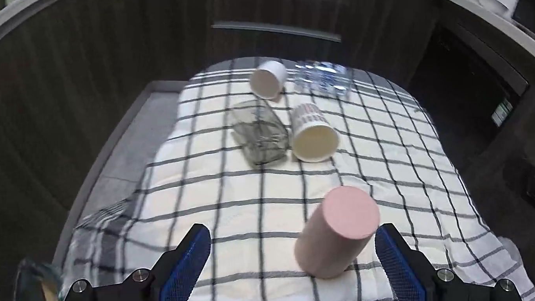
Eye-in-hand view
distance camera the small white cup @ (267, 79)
The camera is 453 millimetres from the small white cup @ (267, 79).

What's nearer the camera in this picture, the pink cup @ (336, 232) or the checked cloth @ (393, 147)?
That would be the pink cup.

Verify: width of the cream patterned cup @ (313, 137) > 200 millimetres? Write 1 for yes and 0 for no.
0

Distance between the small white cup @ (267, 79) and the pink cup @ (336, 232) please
About 348 millimetres, straight-line.

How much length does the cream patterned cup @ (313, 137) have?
Maybe 99 millimetres.

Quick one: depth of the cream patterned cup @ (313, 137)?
That's 361 millimetres.

